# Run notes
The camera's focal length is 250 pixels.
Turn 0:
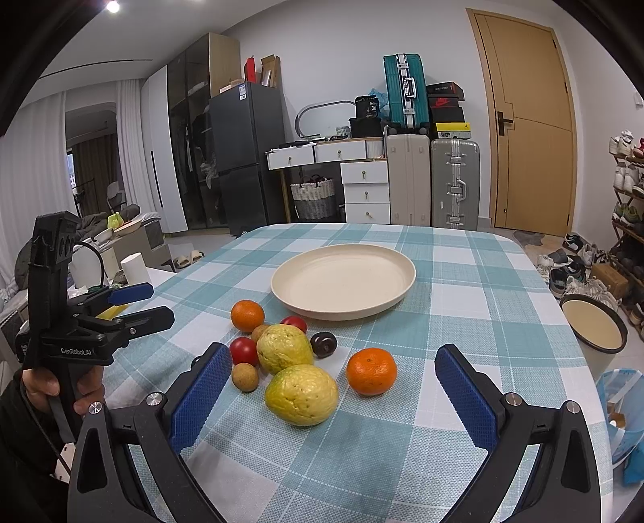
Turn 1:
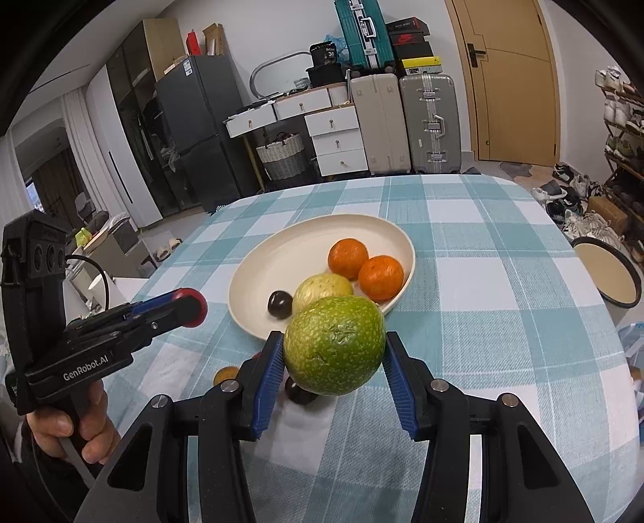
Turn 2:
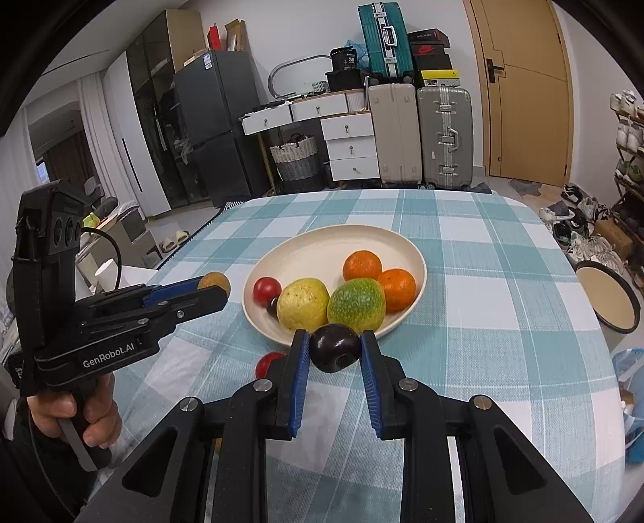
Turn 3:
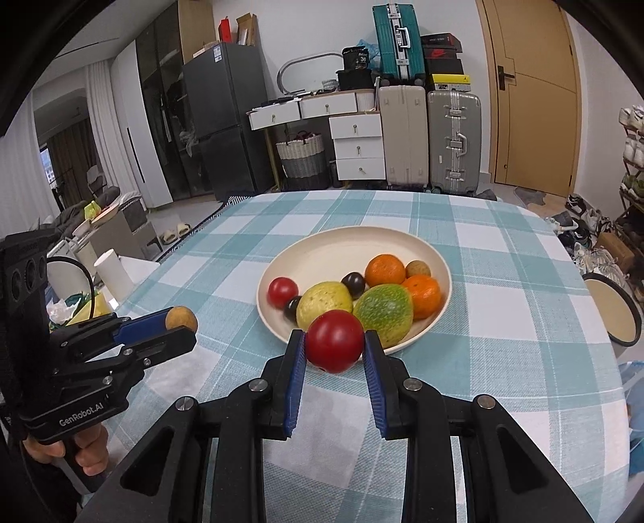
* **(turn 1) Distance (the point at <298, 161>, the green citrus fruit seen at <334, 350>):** 5.9 ft.
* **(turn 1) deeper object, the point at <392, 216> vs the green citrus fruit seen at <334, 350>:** The point at <392, 216>.
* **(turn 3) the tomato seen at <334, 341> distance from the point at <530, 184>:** 7.8 ft.
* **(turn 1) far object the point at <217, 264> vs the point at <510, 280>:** The point at <217, 264>.
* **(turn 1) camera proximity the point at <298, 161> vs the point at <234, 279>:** The point at <234, 279>.
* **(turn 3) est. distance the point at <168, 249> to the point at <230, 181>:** 2.7 ft.
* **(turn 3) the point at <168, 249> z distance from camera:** 4.9 ft.
